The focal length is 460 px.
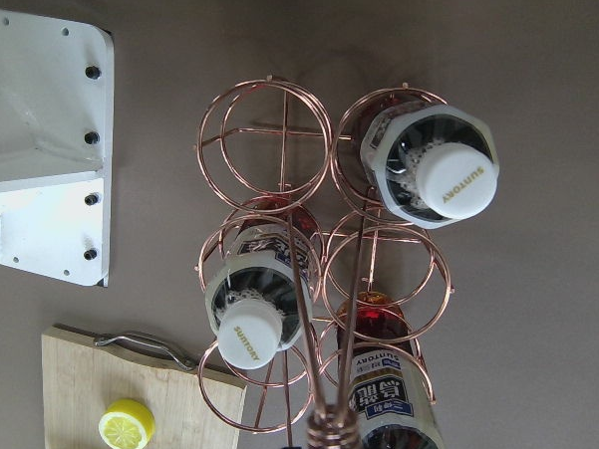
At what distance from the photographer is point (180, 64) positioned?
40.5 cm

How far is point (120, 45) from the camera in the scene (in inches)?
16.07

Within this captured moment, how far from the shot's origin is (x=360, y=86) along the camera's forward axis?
385mm

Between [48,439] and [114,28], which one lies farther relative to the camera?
[48,439]

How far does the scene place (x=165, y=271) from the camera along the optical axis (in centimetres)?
47.2

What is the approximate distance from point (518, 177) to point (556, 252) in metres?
0.08

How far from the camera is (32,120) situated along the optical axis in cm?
42.6

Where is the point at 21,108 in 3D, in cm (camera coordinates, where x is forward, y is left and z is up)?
(42.4, 25.5, 10.7)

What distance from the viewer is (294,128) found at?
0.40m

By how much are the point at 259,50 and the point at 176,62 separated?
0.246ft

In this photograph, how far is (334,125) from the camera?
1.303ft

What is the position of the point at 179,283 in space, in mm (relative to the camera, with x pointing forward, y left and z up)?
(473, 122, -60)

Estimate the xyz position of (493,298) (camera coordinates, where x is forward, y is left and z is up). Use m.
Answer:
(0.422, -0.177, -0.067)

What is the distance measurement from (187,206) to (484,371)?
1.072 feet

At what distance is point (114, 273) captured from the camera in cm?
48.3

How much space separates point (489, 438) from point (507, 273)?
182mm

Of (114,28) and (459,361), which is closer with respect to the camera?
(114,28)

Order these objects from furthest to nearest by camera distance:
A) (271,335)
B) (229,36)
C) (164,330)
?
(164,330)
(229,36)
(271,335)

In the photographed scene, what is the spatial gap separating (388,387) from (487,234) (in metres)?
0.18

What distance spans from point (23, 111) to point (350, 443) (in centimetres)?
40.3

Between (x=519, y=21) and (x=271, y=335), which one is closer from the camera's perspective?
(x=271, y=335)

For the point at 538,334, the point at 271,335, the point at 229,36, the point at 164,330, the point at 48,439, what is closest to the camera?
the point at 271,335

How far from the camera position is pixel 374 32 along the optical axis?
370 mm
